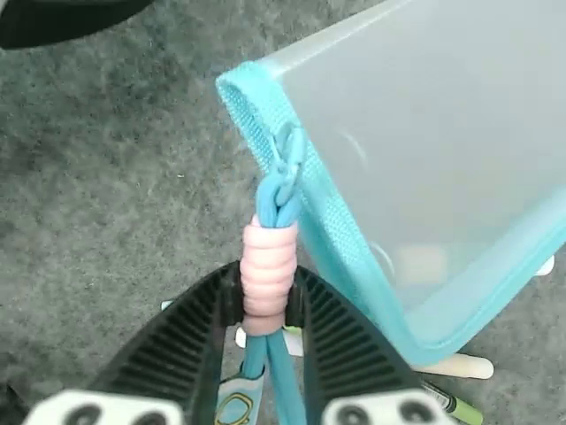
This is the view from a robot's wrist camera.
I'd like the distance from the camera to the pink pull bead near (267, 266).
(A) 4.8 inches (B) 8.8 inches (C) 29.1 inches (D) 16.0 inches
(A) 4.8 inches
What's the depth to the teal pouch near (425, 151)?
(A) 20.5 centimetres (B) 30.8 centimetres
(A) 20.5 centimetres
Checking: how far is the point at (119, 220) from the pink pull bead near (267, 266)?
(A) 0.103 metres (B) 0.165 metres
(A) 0.103 metres
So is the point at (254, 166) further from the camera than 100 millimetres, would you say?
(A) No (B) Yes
(B) Yes
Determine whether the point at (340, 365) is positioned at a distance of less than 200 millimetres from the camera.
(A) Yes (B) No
(A) Yes
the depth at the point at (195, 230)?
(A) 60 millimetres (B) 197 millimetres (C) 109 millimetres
(B) 197 millimetres
